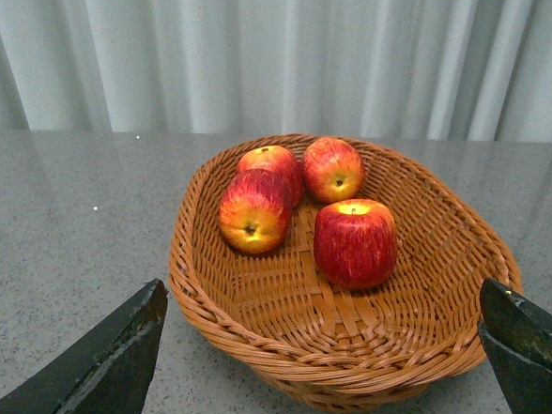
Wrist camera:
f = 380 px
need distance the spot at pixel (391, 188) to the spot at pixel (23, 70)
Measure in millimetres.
Approximately 633 millimeters.
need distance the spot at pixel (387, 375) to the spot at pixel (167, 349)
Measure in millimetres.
Approximately 160 millimeters.
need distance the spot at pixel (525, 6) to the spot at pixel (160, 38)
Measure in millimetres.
Approximately 581 millimeters.
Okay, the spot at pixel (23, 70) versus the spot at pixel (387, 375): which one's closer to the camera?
The spot at pixel (387, 375).
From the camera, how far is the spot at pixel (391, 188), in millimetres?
Approximately 402 millimeters.
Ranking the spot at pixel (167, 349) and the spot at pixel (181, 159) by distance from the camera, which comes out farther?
The spot at pixel (181, 159).
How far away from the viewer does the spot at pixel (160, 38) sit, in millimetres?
Approximately 637 millimeters.
